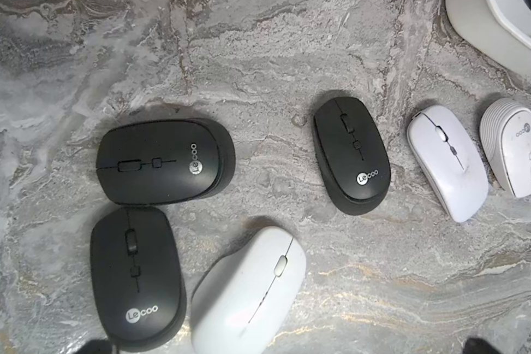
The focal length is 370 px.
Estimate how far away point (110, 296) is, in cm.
24.7
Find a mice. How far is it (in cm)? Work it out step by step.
Pixel: (350, 156)
Endpoints: (318, 164), (384, 146)
Size in pixels = √((384 − 318)² + (164 − 146)²) = 68 px
Physical size ≈ 5.9 cm
Distance from the camera = focal length × physical size / size in pixels = 370 × 5.9 / 68 = 32.1 cm
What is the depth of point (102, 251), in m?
0.25
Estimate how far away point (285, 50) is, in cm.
31.9
